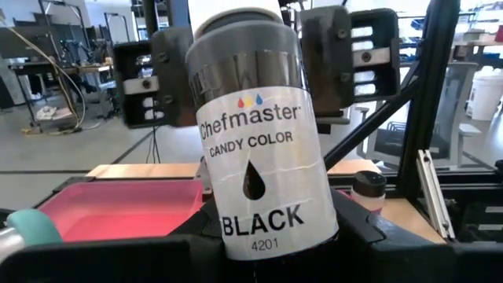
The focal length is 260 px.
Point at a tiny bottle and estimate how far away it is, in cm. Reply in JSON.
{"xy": [369, 185], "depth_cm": 36.0}
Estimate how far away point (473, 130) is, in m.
1.579
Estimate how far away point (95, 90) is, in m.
4.230
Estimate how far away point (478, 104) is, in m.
3.235
